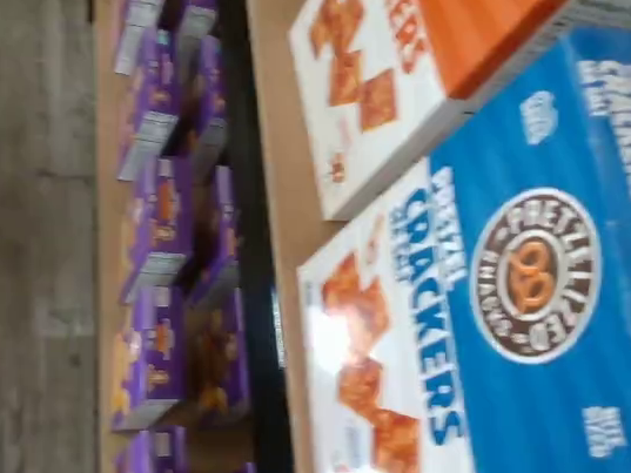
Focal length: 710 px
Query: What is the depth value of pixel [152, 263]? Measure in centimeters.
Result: 89.7 centimeters.
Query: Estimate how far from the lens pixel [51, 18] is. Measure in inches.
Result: 50.2 inches.
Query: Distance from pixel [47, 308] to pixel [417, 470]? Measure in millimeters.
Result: 900 millimeters.
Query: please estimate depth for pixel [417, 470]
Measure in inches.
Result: 10.8 inches.
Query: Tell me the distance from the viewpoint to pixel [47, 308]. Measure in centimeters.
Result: 106.1 centimeters.
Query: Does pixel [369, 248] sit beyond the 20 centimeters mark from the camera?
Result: Yep.
